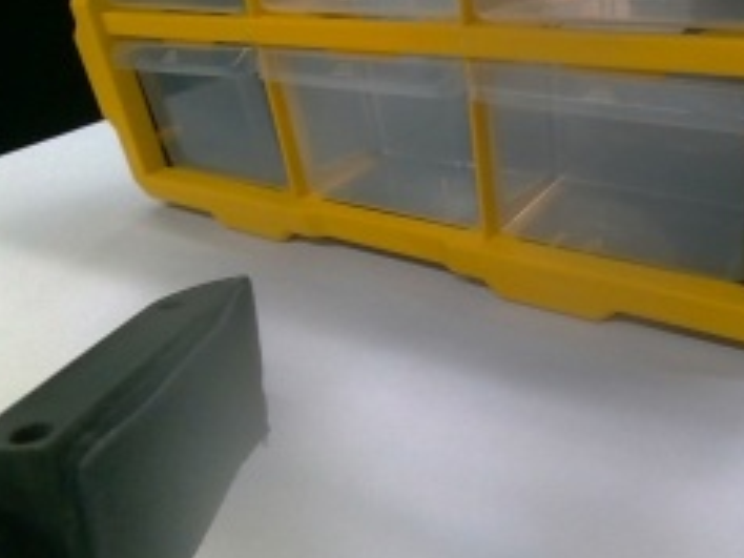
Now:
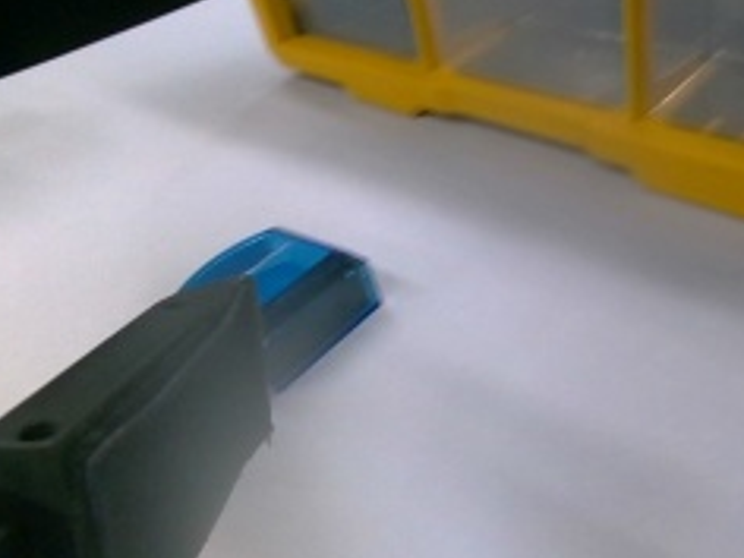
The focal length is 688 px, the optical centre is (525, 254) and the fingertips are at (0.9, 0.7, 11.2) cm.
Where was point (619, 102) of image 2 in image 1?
[475, 221]
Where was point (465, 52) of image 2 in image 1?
[333, 180]
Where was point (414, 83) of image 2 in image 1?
[283, 210]
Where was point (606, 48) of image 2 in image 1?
[464, 175]
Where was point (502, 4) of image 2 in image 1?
[368, 138]
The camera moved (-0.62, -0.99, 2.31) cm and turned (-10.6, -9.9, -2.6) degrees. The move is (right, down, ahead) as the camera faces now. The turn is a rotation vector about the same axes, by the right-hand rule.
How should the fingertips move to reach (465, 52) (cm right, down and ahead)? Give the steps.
Match in image 1: (333, 180)
Lens distortion: small
Without the rotation = (333, 180) rotated by (10.6, 9.9, 2.6) degrees = (458, 45)
Shift in x = 458 - 465 = -7 px, too small to triangulate
Estimated depth ≈ 33.2 cm
Right of the camera = (x - centre x) × depth / focal length = (465 - 525) × 33.2 / 688 = -2.9 cm
Down from the camera = (y - centre y) × depth / focal length = (52 - 254) × 33.2 / 688 = -9.7 cm
Offset = (right, down, depth) - fingertips = (-2.9, -9.7, 33.2) - (0.9, 0.7, 11.2) = (-3.8, -10.4, 22.0) cm
Between the fingers? no
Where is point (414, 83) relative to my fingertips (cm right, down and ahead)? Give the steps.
Match in image 1: (283, 210)
Lens distortion: small
Without the rotation = (283, 210) rotated by (10.6, 9.9, 2.6) degrees = (410, 76)
Shift in y = 76 - 83 = -7 px, too small to triangulate
Estimated depth ≈ 34.7 cm
Right of the camera = (x - centre x) × depth / focal length = (414 - 525) × 34.7 / 688 = -5.6 cm
Down from the camera = (y - centre y) × depth / focal length = (83 - 254) × 34.7 / 688 = -8.6 cm
Offset = (right, down, depth) - fingertips = (-5.6, -8.6, 34.7) - (0.9, 0.7, 11.2) = (-6.5, -9.3, 23.5) cm
Between the fingers? no
